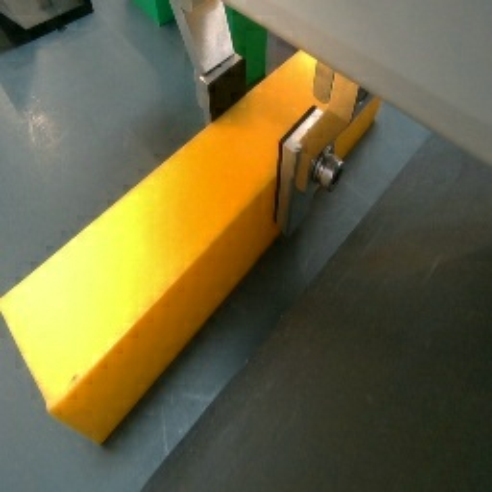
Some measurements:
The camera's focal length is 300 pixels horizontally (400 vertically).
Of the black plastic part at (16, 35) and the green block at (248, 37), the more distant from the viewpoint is the black plastic part.
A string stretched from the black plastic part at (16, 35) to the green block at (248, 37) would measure 205 mm.
